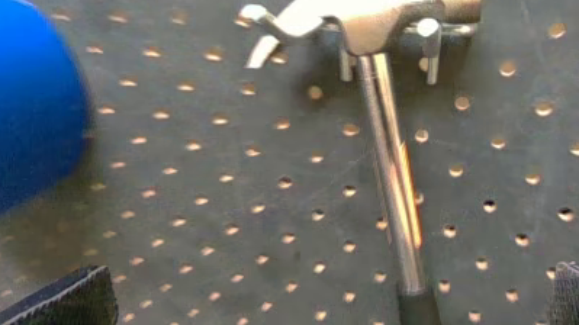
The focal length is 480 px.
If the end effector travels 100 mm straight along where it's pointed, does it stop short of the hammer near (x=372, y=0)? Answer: Nope.
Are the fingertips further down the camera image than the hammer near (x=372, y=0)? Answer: Yep.
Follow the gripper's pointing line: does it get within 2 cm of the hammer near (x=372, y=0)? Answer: Nope.
